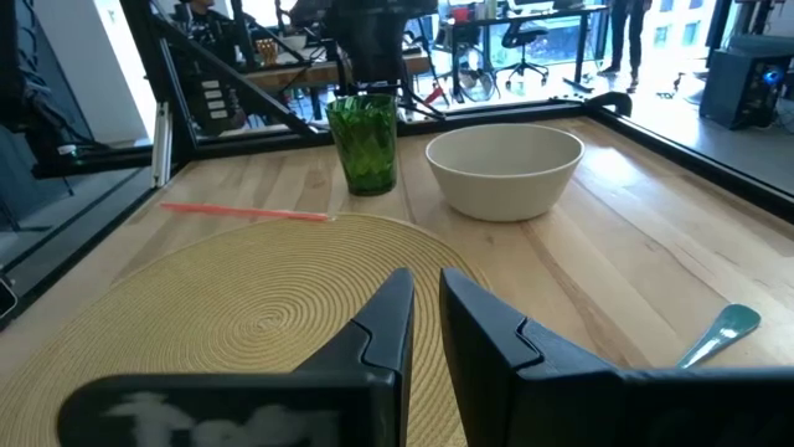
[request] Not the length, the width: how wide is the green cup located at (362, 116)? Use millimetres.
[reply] 70 mm
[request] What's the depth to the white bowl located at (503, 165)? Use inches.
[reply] 20.2 in
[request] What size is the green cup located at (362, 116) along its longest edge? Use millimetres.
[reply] 122 mm
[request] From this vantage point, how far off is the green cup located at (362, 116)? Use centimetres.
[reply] 45.6 cm
